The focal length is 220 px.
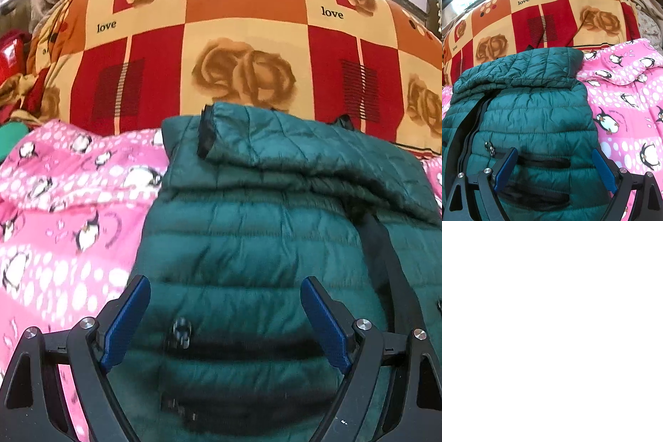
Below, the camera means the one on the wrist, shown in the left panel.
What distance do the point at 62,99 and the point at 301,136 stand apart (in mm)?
521

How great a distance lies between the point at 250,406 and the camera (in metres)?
0.095

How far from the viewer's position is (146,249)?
171mm

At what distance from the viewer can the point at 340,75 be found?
0.336 m

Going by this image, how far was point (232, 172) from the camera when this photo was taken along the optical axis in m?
0.214

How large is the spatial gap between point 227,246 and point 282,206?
7.5 cm

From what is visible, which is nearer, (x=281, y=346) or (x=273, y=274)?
(x=281, y=346)

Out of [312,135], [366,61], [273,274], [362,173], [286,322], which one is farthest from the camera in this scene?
[366,61]

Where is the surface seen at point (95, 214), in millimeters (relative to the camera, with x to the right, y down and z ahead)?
(-146, -7, 228)

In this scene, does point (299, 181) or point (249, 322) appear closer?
point (249, 322)

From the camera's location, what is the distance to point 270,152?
20.8 centimetres

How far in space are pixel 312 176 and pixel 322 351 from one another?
0.169 metres

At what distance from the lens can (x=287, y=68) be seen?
1.124 feet

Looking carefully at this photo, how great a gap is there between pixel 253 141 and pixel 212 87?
227 millimetres

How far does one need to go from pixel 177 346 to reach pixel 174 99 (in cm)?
40.5

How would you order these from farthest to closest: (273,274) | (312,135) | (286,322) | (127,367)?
1. (312,135)
2. (273,274)
3. (286,322)
4. (127,367)

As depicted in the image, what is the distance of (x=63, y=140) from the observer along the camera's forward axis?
32.9 cm

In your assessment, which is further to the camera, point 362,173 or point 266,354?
point 362,173

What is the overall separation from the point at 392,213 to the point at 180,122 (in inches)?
12.16

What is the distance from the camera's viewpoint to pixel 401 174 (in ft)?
0.808

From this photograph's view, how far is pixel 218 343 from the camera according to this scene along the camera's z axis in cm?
12.4

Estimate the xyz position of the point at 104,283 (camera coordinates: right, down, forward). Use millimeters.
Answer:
(-99, 53, 163)

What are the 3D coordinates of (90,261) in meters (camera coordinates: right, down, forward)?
(-0.121, 0.037, 0.176)
